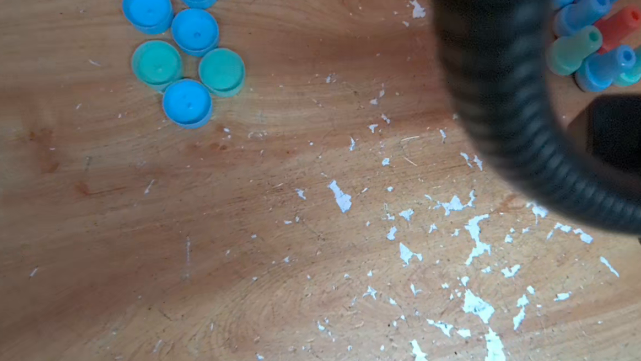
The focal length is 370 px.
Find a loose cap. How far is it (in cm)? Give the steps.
Location: (195, 31)
Edge pixels: (182, 11), (208, 51)
Apparent size = √((208 − 182)² + (51 − 11)²) = 48 px
Physical size ≈ 2.7 cm
Distance from the camera = focal length × physical size / apparent size = 370 × 2.7 / 48 = 20.8 cm
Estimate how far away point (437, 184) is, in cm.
25.0
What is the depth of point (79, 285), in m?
0.196
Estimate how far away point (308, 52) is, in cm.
24.5
